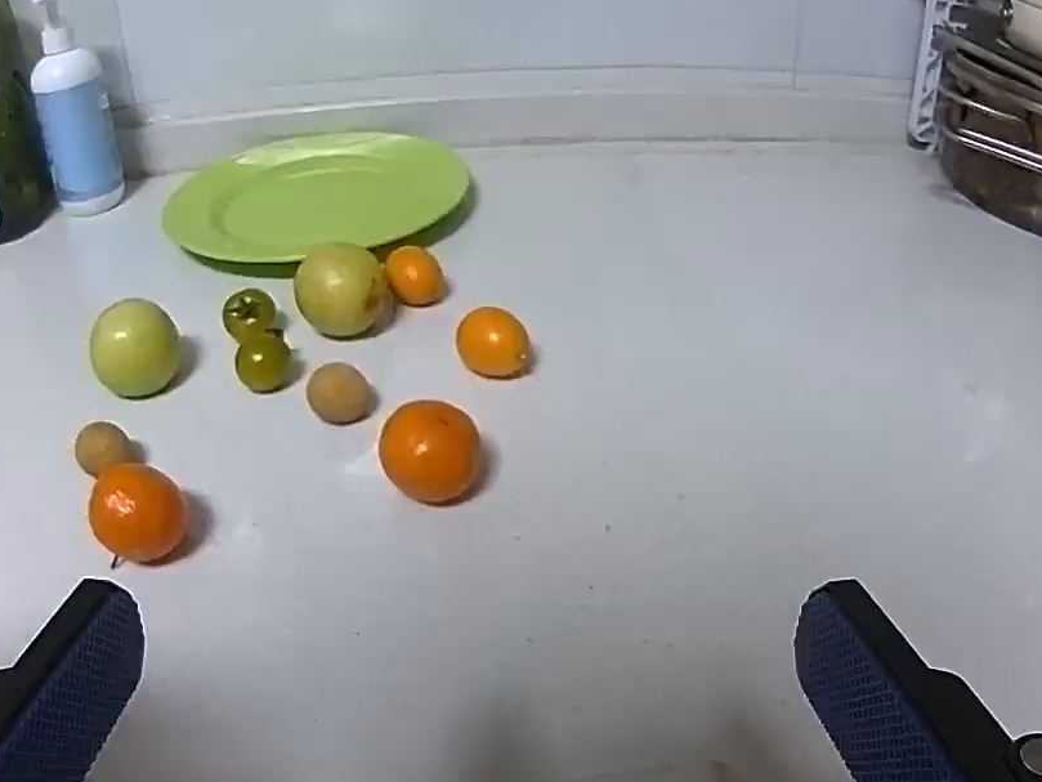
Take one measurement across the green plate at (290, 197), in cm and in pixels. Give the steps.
Real size: about 22.3 cm
Edge pixels: (162, 225), (466, 168)
Apparent size = sqrt((466 - 162)^2 + (225 - 168)^2) = 309 px
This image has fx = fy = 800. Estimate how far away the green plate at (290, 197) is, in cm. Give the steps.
Distance from the camera = focal length * real size / apparent size = 800 * 22.3 / 309 = 57.7 cm
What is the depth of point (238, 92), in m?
0.64
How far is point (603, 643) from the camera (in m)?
0.26
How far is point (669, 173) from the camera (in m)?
0.61
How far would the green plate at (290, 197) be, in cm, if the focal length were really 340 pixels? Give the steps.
Distance from the camera = focal length * real size / apparent size = 340 * 22.3 / 309 = 24.5 cm
